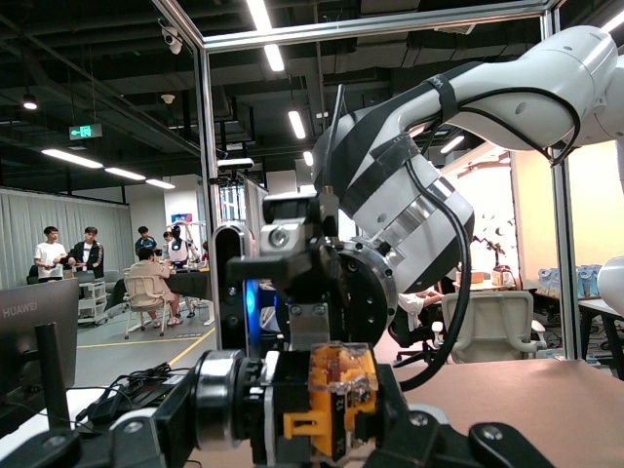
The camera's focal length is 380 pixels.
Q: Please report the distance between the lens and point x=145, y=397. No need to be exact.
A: The camera is 1.09 meters from point x=145, y=397.
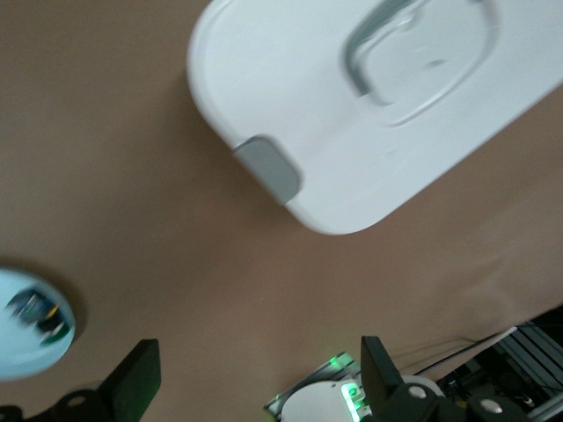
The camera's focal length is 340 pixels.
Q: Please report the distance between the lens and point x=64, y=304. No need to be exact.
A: The camera is 0.46 meters from point x=64, y=304.
